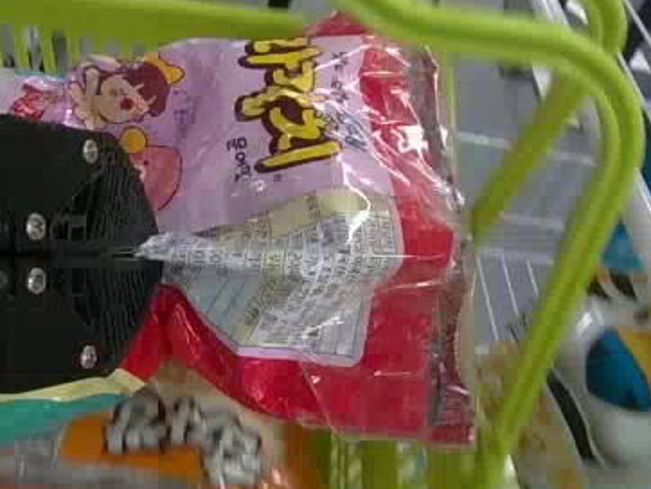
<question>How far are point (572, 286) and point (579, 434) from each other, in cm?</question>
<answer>The distance separating point (572, 286) and point (579, 434) is roughly 28 cm.</answer>
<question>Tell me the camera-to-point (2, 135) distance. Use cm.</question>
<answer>Seen from the camera, point (2, 135) lies at a depth of 13 cm.</answer>
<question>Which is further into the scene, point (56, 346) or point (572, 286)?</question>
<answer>Of point (56, 346) and point (572, 286), the one with the larger depth is point (572, 286).</answer>
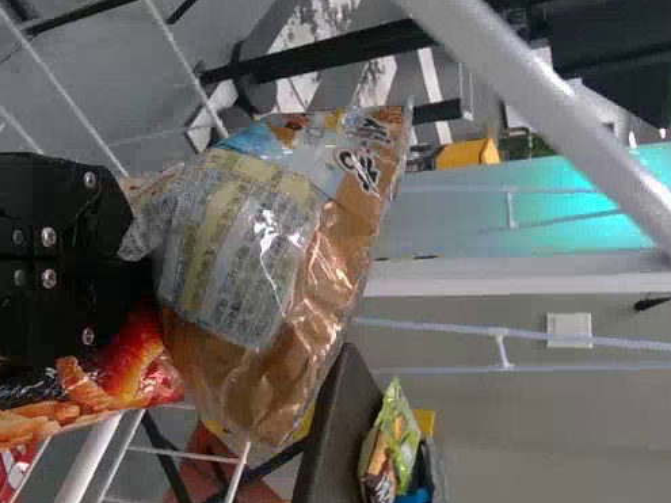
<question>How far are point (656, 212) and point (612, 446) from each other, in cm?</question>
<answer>The distance separating point (656, 212) and point (612, 446) is roughly 135 cm.</answer>
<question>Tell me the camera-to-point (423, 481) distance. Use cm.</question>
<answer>Seen from the camera, point (423, 481) lies at a depth of 135 cm.</answer>
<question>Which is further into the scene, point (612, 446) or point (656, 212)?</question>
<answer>Of point (612, 446) and point (656, 212), the one with the larger depth is point (612, 446).</answer>
